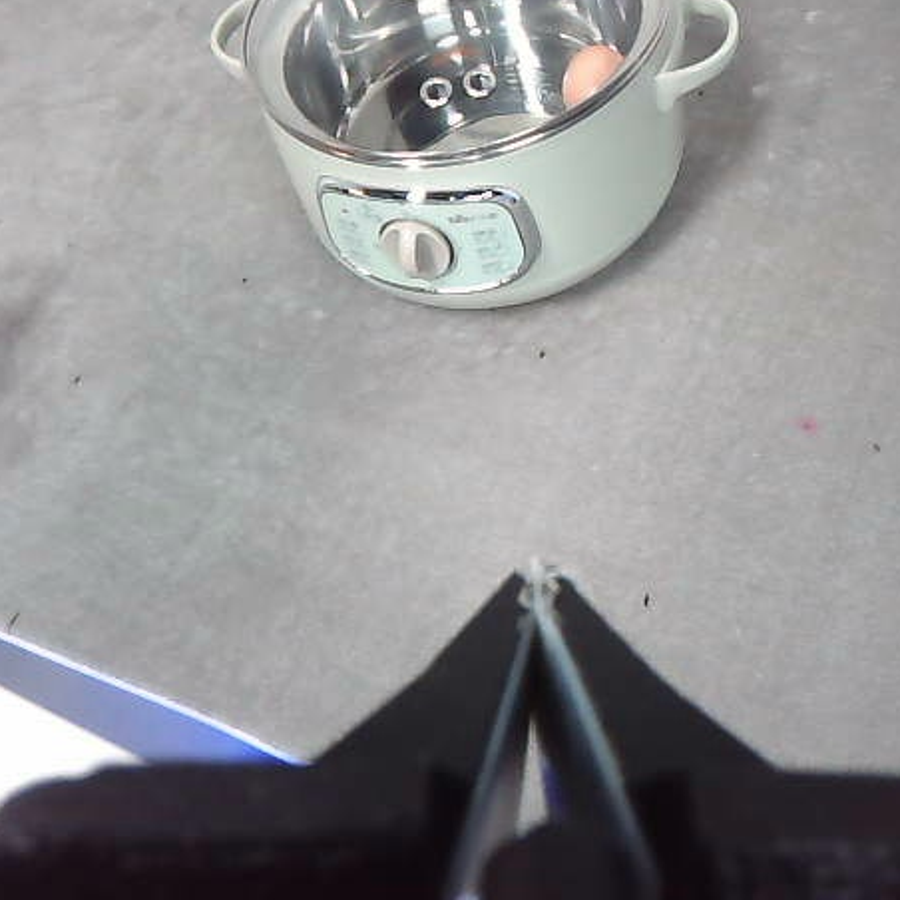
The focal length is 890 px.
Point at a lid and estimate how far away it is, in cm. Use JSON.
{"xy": [413, 54], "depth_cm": 57.0}
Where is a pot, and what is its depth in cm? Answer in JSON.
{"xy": [474, 102], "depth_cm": 59.2}
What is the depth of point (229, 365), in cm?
56.4
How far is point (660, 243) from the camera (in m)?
0.56
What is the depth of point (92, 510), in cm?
52.3
